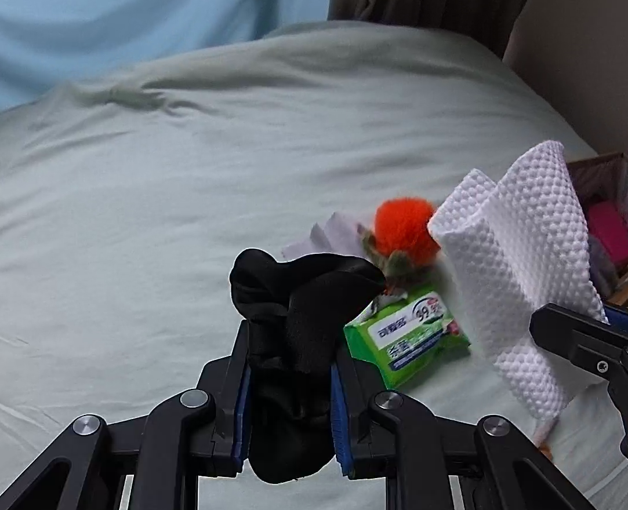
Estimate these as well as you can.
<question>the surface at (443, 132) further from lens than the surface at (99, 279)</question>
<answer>yep</answer>
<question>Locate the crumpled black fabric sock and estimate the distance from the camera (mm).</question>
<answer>(301, 317), 109 mm</answer>
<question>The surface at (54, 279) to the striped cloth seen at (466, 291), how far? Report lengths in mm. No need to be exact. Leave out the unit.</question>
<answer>not found</answer>
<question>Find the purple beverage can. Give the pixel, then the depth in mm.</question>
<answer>not in this picture</answer>
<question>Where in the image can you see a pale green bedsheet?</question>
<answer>(60, 247)</answer>
